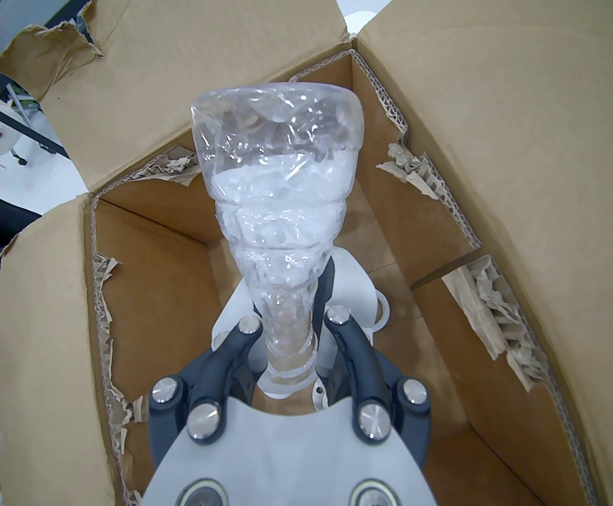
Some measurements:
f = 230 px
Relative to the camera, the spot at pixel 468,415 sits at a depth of 206 mm.
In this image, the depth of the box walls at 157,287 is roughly 223 mm.
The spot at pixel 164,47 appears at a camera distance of 154 mm.
